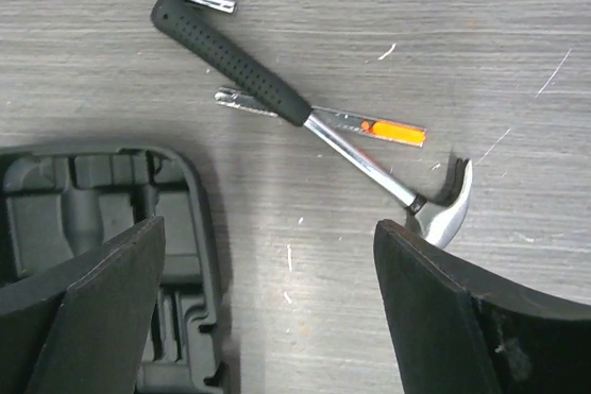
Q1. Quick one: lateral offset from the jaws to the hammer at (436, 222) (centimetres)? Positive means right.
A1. 9.5

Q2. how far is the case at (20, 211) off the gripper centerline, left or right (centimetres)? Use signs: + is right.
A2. -15.9

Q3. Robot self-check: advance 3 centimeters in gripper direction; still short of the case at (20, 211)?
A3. yes

